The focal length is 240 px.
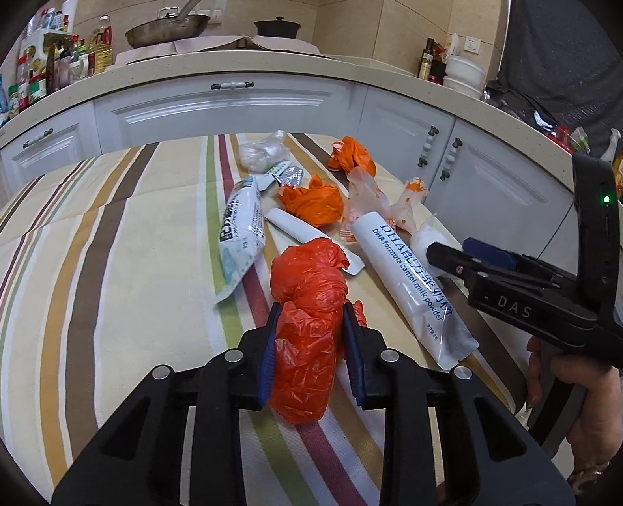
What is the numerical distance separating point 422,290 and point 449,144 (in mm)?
520

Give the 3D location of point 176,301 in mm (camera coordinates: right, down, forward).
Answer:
(-91, 33, 144)

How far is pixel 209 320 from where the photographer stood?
0.139m

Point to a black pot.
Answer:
(277,27)

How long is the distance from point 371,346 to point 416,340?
0.082 metres

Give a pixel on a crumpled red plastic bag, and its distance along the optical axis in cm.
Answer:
[307, 307], 10.5 cm

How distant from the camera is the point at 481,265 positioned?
0.122 metres

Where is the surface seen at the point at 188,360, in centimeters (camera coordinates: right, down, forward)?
(-7.1, 6.2, 11.8)

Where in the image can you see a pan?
[167, 29]

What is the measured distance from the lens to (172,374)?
0.066 m

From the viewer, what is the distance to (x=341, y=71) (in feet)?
2.025

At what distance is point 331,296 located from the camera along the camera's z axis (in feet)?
0.359

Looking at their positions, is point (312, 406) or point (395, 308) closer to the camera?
point (312, 406)

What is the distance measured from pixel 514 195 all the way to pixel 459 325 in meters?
0.459

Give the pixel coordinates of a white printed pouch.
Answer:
(242,232)

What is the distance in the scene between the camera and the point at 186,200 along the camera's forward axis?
228mm

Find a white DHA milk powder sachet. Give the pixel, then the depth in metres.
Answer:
[407,283], 0.160 metres

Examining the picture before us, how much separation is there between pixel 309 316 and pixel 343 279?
0.028m

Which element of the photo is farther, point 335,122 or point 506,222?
point 335,122

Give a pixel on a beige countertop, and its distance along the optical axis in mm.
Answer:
(272,62), 513 mm

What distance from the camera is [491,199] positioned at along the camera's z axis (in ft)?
1.453

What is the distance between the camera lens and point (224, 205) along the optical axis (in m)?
0.228

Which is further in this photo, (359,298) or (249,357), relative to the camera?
(359,298)
